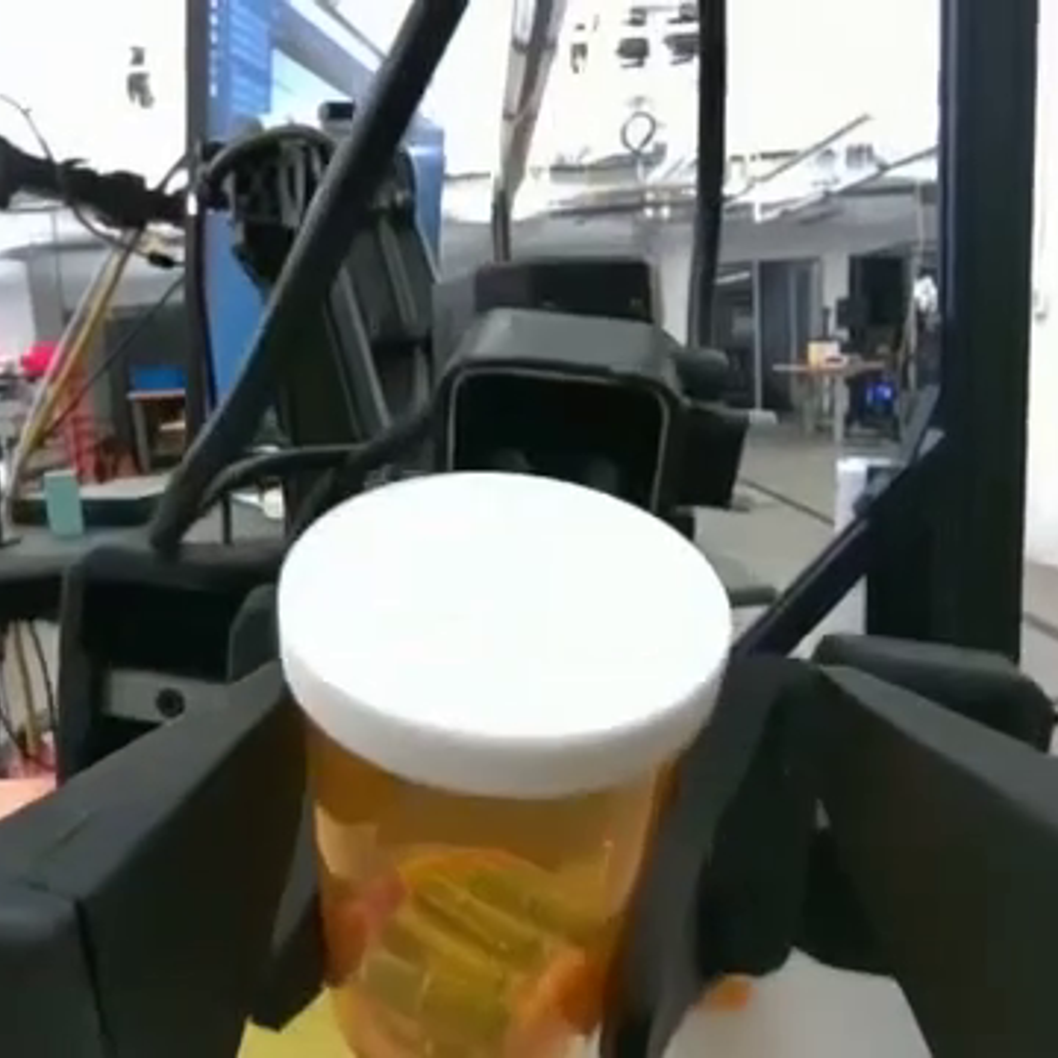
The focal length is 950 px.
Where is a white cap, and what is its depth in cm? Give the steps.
Position in the image: (506, 612)
Edge pixels: (281, 620), (727, 650)
Size in the image = √((727 − 281)² + (650 − 620)²) = 447 px
Actual size ≈ 4.1 cm
Depth = focal length × actual size ÷ size in the image = 950 × 4.1 ÷ 447 = 8.7 cm
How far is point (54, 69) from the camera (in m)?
4.239
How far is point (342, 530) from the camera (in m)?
0.099
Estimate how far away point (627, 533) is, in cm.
10.0
